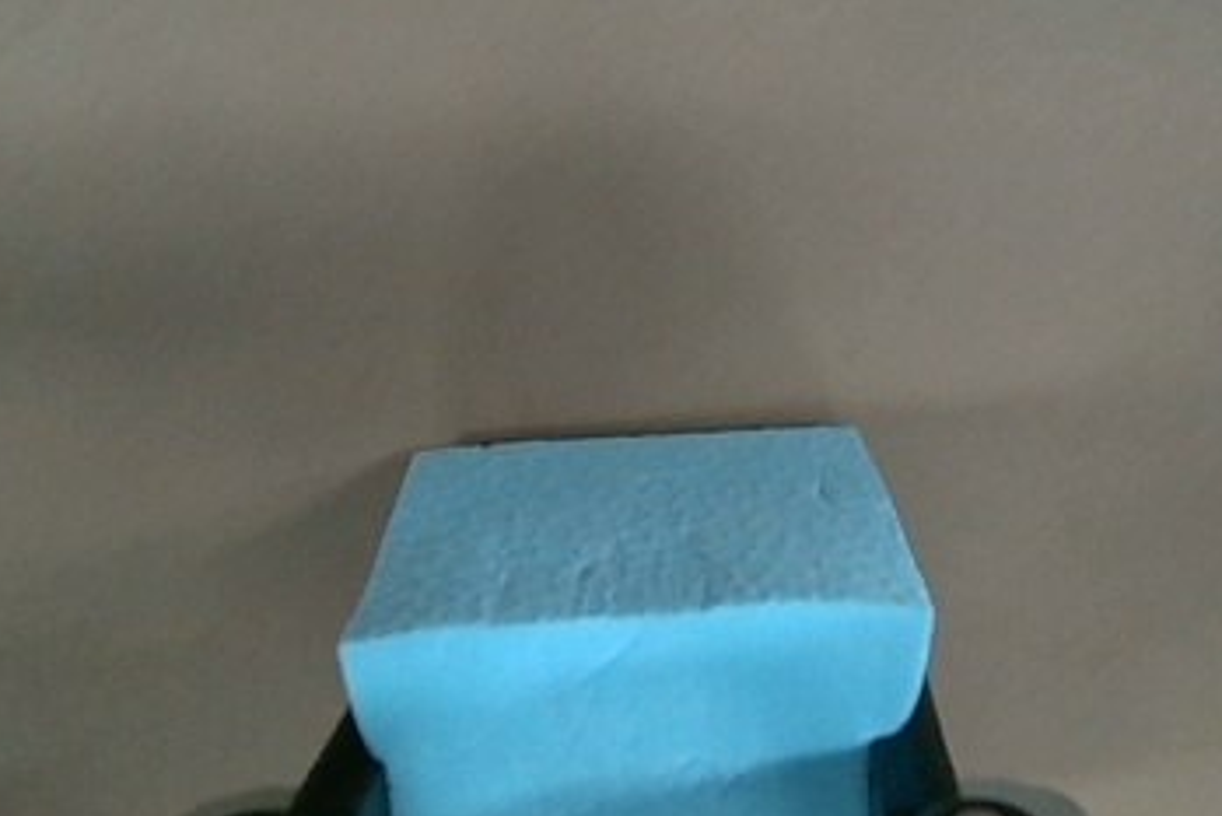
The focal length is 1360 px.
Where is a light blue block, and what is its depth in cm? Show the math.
Pixel: (632, 660)
Endpoints: (369, 740), (873, 740)
Apparent size = 873 - 369 = 504 px
Physical size ~ 4.9 cm
Depth = focal length * physical size / apparent size = 1360 * 4.9 / 504 = 13.2 cm
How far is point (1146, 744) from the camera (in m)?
0.201
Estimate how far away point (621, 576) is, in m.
0.134
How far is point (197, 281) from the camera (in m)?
0.186
